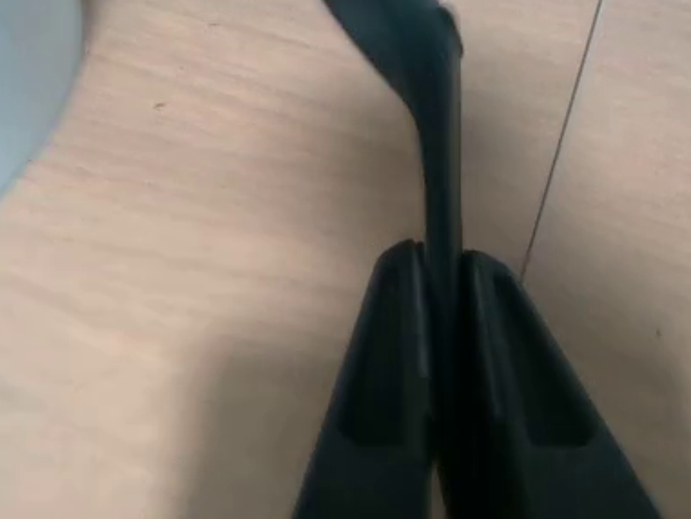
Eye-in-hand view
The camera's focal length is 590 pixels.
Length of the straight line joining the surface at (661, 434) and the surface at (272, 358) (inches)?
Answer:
~4 in.
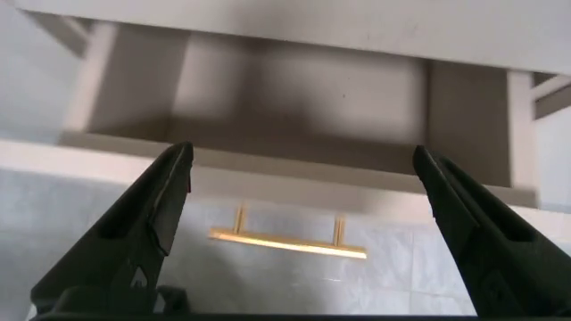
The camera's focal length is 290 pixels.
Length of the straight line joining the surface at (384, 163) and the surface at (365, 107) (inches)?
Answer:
~3 in.
